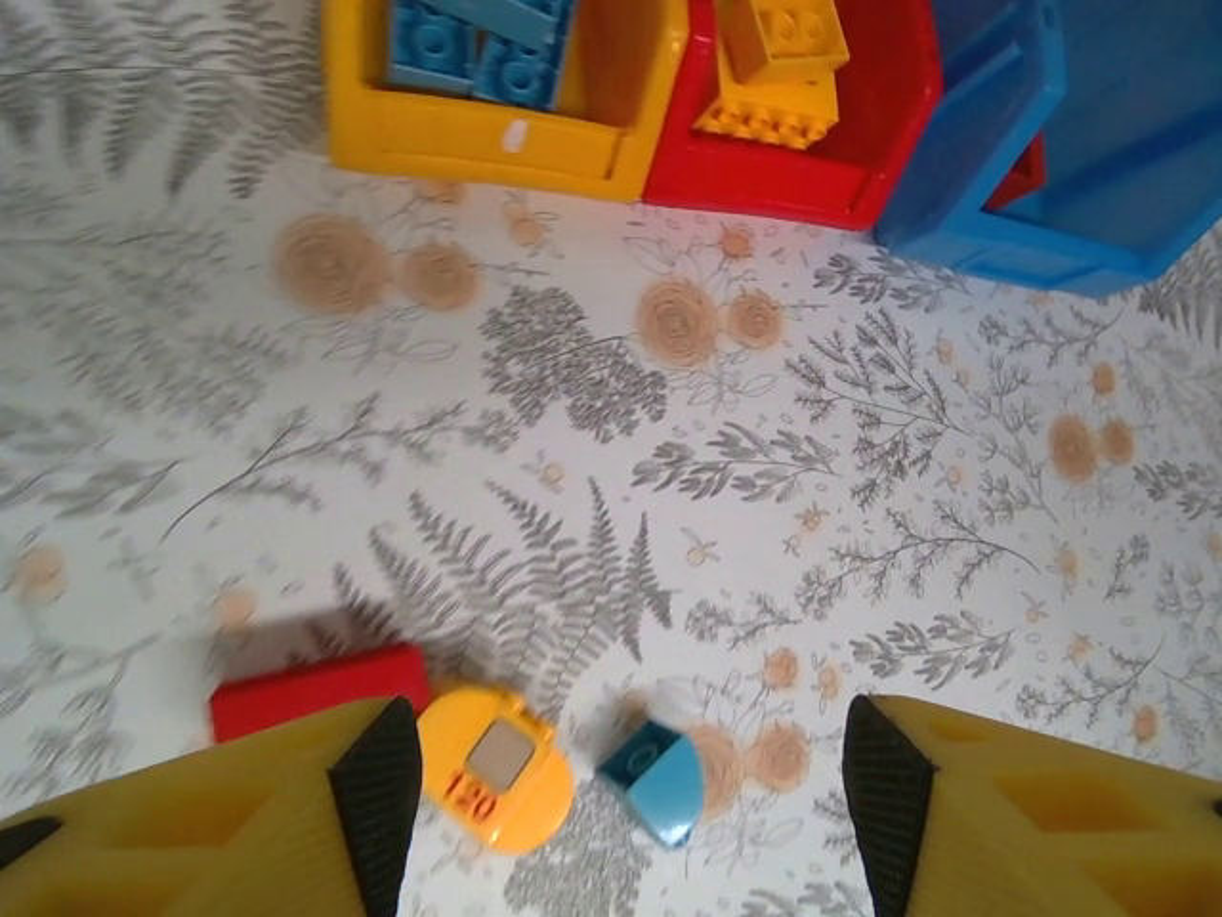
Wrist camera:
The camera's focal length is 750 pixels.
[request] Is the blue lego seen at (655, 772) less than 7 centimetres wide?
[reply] Yes
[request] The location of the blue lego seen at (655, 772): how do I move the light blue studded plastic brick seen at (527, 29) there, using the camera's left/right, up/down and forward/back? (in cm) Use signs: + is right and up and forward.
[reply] (4.8, -27.8, -1.0)
